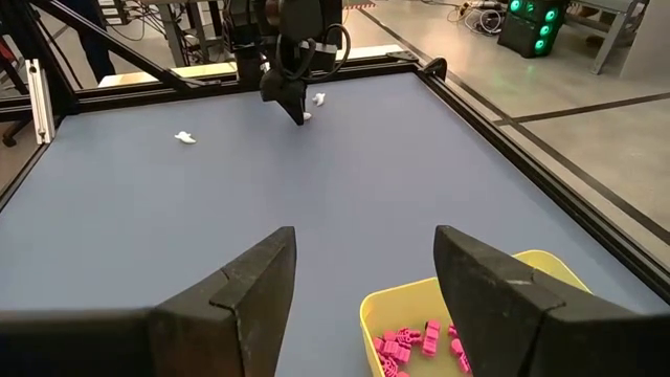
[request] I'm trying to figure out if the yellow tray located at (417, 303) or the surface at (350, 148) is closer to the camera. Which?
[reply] The yellow tray located at (417, 303).
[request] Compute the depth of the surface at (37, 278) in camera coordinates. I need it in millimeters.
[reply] 373 mm.
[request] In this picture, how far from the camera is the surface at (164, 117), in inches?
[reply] 25.0 in.
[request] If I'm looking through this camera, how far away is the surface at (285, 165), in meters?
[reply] 0.515 m.
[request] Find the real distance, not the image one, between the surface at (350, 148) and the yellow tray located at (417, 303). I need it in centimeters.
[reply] 30.4 cm.
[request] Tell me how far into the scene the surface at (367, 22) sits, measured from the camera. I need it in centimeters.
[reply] 383.8 cm.
